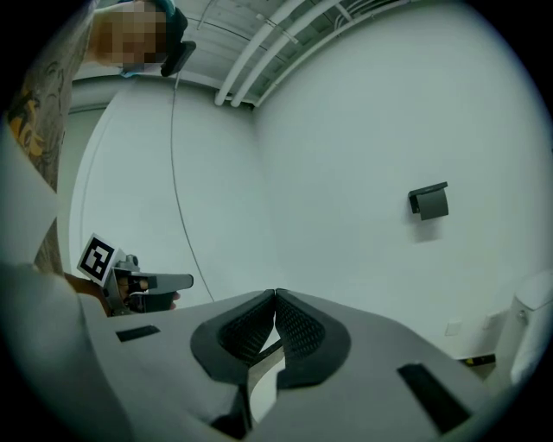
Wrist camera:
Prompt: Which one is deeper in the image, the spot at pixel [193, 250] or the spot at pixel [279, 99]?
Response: the spot at pixel [279, 99]

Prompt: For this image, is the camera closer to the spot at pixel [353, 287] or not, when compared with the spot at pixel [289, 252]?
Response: yes

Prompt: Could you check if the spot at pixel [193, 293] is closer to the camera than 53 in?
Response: yes

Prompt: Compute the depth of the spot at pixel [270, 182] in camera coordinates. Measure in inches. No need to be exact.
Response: 49 in

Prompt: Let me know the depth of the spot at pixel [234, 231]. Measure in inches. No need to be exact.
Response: 39 in

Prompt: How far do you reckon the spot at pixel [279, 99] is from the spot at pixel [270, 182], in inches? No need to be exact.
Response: 36 in

